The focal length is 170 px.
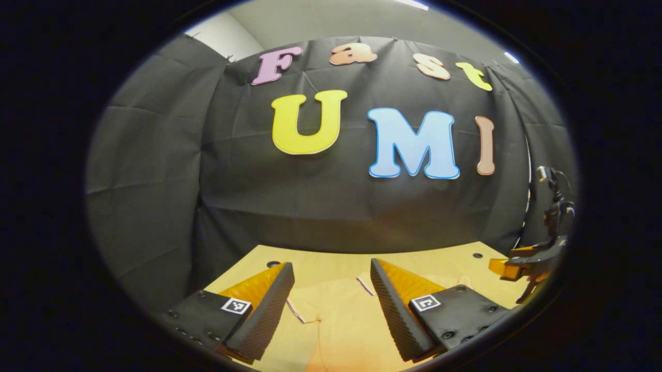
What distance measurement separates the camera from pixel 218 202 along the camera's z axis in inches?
28.75

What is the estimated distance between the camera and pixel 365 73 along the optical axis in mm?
632

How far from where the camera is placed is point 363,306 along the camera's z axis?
0.343m

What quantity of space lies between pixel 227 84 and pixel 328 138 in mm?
909

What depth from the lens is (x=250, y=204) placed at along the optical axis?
0.709 metres

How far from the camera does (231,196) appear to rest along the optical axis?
719mm

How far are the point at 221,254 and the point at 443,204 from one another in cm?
119.8

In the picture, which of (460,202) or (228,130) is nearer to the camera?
(460,202)

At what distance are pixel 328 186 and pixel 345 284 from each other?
1.412 feet

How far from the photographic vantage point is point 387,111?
613mm

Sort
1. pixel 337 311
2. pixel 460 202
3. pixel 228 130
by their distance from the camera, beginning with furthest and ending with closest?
pixel 228 130 → pixel 460 202 → pixel 337 311

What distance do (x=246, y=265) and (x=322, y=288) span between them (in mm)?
320

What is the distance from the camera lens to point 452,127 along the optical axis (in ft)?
1.875

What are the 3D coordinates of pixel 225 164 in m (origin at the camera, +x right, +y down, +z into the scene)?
(-0.540, -0.155, 0.719)

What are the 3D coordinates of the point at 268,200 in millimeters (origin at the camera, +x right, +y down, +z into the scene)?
(-276, 51, 698)

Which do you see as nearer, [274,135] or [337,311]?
[337,311]

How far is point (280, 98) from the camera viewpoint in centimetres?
68.0

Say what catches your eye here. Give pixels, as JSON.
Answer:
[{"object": "shirt", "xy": [335, 321]}]
